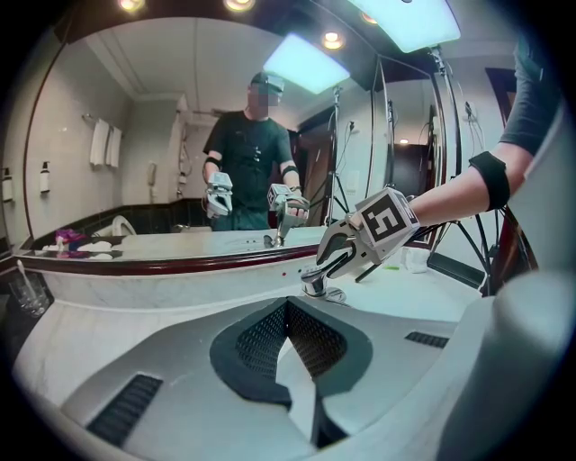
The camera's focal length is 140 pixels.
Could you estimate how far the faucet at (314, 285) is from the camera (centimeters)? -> 27.2 centimeters or so.
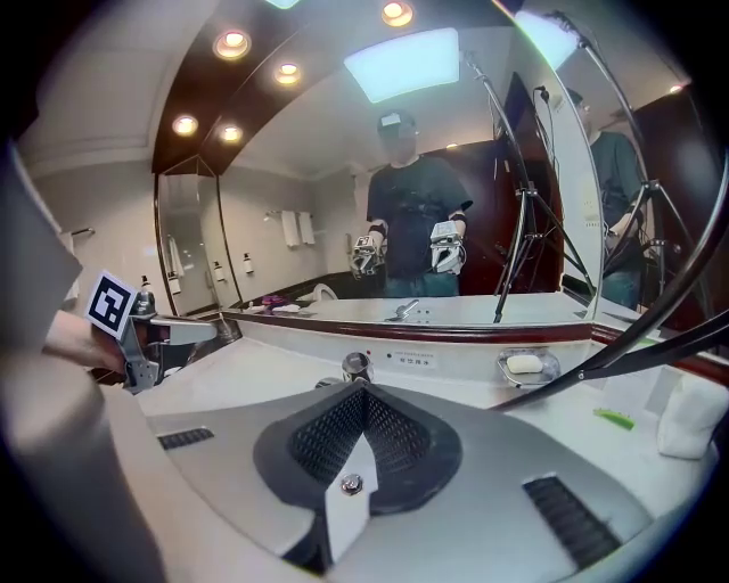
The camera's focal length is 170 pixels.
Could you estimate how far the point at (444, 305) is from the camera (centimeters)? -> 73.5 centimeters or so.
